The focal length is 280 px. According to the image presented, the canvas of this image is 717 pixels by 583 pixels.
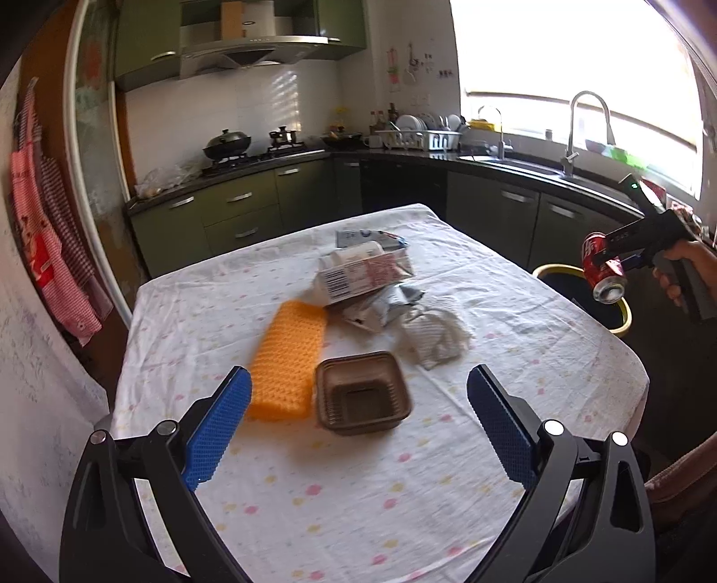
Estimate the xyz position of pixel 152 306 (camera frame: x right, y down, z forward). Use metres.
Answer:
(-0.328, 0.018, 0.357)

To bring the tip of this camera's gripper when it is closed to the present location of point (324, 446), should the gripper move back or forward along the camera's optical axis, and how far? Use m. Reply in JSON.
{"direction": "forward", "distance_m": 0.060}

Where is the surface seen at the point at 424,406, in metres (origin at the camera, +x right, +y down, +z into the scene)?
(0.058, 0.093, 0.215)

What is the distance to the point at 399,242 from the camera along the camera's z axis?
464mm

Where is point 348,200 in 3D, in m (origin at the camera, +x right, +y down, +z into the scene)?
(-0.042, -0.587, 1.638)

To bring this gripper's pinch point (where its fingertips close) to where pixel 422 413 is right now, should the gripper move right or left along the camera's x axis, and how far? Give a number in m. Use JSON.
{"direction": "right", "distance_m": 0.056}

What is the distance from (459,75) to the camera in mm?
1153

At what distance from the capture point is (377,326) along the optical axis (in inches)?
11.00

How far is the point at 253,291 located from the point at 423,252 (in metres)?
0.277

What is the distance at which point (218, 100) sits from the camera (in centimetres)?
139.6

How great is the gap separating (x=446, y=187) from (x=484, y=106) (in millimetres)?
708

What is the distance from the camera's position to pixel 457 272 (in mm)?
386

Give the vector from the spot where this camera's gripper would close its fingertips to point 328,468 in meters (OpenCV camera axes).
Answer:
(-0.020, 0.093, 0.044)

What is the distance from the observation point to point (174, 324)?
32.7 centimetres

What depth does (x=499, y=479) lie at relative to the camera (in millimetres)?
148

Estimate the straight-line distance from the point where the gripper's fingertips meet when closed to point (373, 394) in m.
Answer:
0.112

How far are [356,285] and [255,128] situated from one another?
6.412ft

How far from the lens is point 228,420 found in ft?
0.283

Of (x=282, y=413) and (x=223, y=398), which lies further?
(x=282, y=413)

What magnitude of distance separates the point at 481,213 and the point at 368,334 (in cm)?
86.3

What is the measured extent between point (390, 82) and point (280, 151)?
953 mm

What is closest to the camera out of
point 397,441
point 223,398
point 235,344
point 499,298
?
point 223,398

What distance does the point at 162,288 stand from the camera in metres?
0.382

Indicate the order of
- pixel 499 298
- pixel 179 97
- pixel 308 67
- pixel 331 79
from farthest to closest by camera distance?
pixel 331 79, pixel 308 67, pixel 179 97, pixel 499 298

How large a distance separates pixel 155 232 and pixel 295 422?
1.480 metres

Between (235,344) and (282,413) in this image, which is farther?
(235,344)

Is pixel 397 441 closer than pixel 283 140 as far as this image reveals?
Yes
